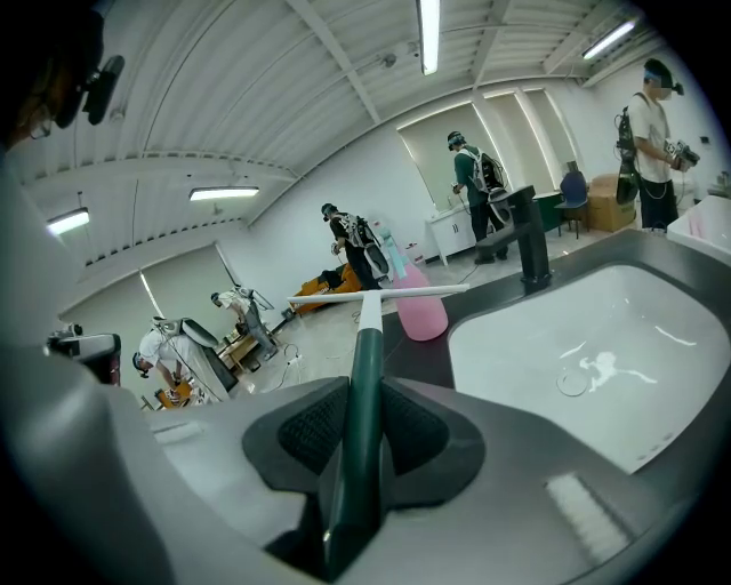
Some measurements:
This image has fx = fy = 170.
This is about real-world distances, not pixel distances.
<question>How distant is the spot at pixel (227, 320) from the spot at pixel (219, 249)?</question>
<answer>157 cm</answer>
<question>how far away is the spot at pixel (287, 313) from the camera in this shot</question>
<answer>414 cm</answer>
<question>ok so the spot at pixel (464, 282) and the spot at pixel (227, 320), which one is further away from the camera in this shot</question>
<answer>the spot at pixel (227, 320)</answer>
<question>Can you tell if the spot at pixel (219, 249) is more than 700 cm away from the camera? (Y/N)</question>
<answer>N</answer>
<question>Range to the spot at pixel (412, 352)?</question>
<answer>28 cm</answer>
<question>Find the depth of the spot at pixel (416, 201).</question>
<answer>273 cm</answer>
